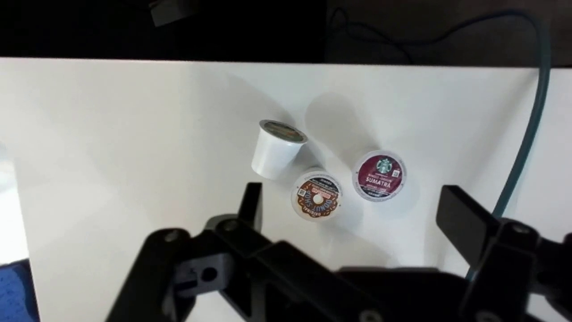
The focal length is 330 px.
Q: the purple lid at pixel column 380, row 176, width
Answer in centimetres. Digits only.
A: 5.1
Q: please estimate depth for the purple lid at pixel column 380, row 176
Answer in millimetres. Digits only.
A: 311
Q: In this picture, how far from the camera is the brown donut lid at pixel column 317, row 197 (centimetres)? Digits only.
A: 31.7
